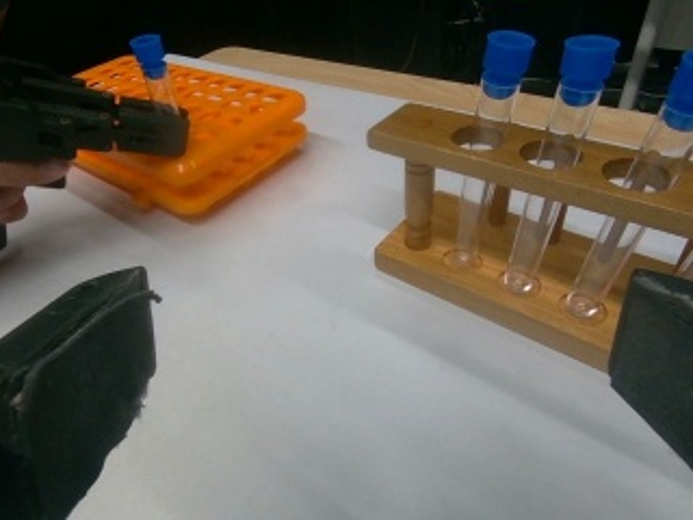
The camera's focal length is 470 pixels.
Which has the lower depth value, the spot at pixel <317, 341> or the wooden rack near <568, 185>?
The wooden rack near <568, 185>.

Which of these two is further from the camera: the spot at pixel <395, 321>, the spot at pixel <592, 29>?
The spot at pixel <592, 29>.

10 centimetres — is the spot at pixel <63, 92> closer than that to the camera?
No.

So how far away from us is the spot at pixel <297, 163> in this picture? No need to be exact. Spell it out.
Thirty-six centimetres.

